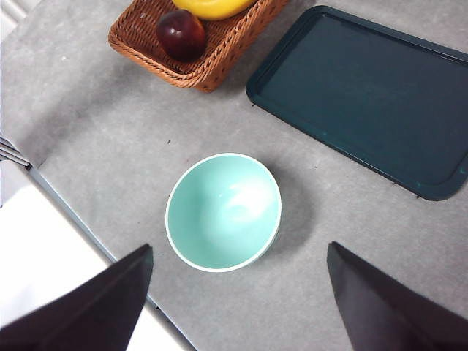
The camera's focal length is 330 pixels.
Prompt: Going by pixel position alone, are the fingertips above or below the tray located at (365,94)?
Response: Below.

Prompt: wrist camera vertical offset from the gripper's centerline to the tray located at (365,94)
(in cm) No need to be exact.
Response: Up: 2 cm.

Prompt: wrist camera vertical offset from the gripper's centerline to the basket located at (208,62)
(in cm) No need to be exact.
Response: Up: 5 cm.

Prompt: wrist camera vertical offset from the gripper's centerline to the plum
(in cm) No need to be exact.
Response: Up: 9 cm.

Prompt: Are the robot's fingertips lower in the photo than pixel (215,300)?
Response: No.

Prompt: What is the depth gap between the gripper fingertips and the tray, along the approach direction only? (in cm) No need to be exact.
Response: 28 cm.

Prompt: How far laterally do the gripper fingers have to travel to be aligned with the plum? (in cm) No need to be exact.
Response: Left: 8 cm.

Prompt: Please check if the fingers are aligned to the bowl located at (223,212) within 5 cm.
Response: No.

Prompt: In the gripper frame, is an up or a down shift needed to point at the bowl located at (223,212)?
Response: Down.

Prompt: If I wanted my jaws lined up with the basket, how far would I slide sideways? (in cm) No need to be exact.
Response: Left: 4 cm.

